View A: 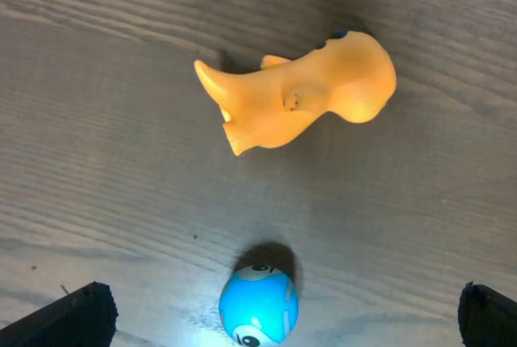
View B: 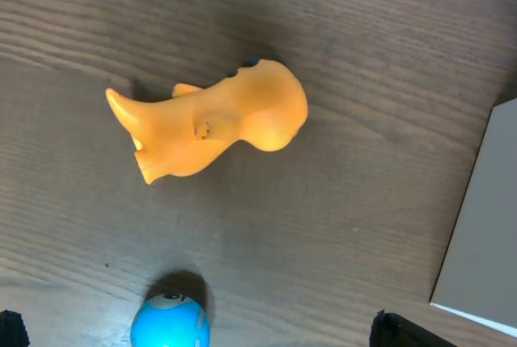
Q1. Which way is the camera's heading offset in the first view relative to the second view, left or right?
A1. left

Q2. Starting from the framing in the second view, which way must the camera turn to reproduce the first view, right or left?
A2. left

